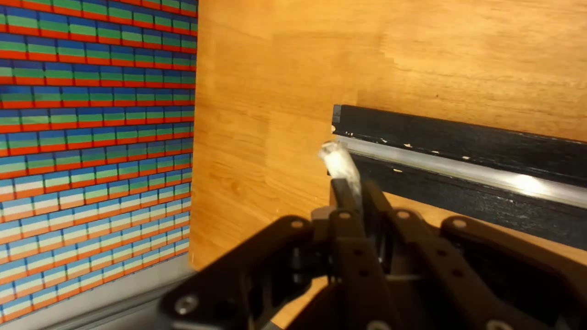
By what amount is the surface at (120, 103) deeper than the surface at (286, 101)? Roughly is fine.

29 centimetres

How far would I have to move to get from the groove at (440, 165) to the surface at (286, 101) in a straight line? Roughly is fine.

21 centimetres

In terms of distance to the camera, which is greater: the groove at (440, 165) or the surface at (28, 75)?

The surface at (28, 75)

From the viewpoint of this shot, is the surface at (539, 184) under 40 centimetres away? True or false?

True

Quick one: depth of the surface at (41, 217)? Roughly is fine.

63 centimetres

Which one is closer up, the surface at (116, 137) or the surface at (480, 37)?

The surface at (480, 37)

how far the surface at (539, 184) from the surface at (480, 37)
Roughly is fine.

13 centimetres

